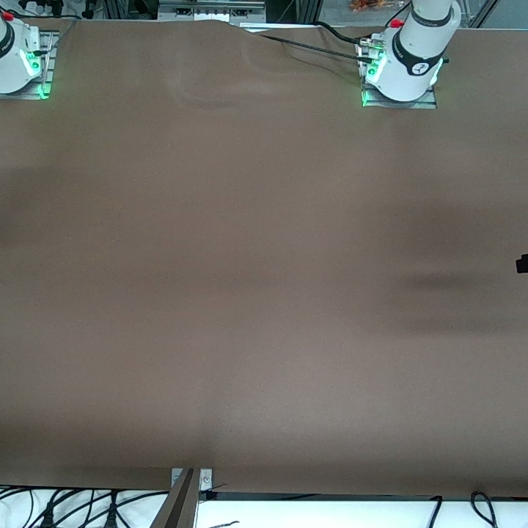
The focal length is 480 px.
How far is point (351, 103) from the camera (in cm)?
124.3
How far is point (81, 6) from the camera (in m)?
2.16
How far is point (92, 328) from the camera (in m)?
1.06
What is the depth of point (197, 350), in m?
1.04
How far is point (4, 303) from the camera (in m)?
1.08
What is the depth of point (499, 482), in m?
0.96
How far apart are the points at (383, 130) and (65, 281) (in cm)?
86.9
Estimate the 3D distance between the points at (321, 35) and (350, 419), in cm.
100.5
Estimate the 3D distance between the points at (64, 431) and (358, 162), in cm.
92.4
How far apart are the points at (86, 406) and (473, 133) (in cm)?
114.1
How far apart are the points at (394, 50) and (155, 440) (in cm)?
105.9
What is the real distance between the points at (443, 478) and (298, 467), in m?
0.29
